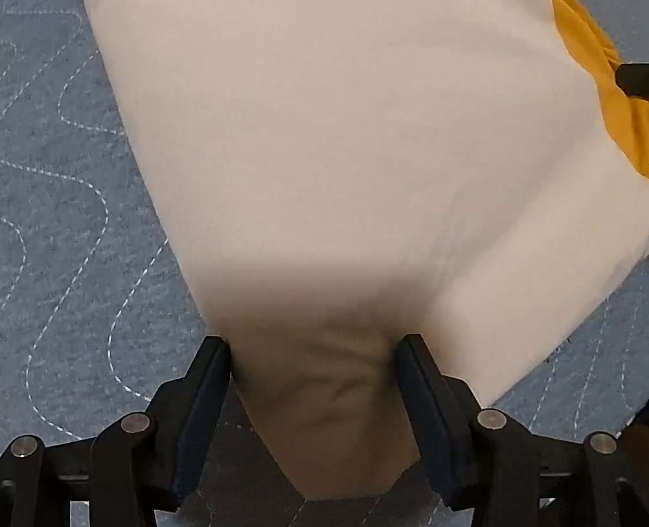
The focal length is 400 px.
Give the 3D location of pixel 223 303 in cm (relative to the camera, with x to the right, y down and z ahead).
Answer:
(-3.9, 1.6, 15.2)

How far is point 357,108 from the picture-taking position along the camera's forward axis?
16.0 cm

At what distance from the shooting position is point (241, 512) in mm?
147

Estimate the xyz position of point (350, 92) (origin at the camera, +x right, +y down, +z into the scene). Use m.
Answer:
(0.012, -0.074, 0.161)

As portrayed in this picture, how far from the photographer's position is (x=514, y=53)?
0.181m

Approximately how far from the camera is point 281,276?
151 millimetres

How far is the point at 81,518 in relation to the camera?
13.4 centimetres

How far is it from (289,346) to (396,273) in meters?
0.050

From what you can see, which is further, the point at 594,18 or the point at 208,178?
the point at 594,18

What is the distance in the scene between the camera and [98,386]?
0.472 ft

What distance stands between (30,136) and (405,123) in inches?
7.31

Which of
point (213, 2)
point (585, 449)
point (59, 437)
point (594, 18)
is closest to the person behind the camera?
point (585, 449)

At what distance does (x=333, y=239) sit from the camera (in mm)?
153

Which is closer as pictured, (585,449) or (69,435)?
(585,449)

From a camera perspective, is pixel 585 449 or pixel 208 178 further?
pixel 208 178

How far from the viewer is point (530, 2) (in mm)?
194

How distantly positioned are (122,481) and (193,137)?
134 millimetres

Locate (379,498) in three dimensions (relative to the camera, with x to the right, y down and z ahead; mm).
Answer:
(25, 107, 158)

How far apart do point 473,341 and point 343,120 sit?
0.360ft

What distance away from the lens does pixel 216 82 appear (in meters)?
0.155

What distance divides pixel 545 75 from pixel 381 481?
0.229 m

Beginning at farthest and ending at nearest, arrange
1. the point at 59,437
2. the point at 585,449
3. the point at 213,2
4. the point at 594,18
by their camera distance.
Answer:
the point at 594,18 → the point at 213,2 → the point at 59,437 → the point at 585,449

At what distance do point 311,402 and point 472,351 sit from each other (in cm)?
7.2
